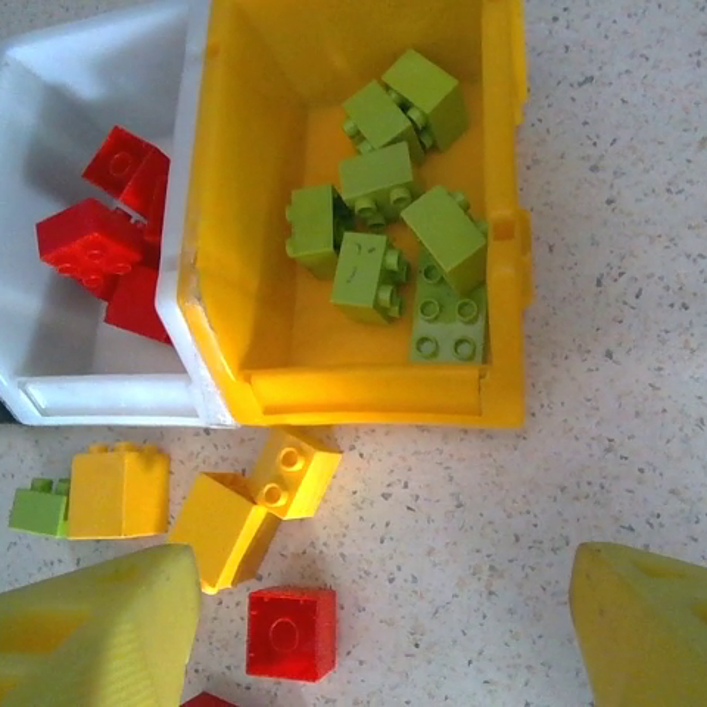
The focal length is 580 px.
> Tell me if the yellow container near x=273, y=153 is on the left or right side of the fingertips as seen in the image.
left
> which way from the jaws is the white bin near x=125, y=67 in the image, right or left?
left
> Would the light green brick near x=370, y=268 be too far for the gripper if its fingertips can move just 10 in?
no
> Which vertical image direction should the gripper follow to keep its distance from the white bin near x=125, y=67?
down
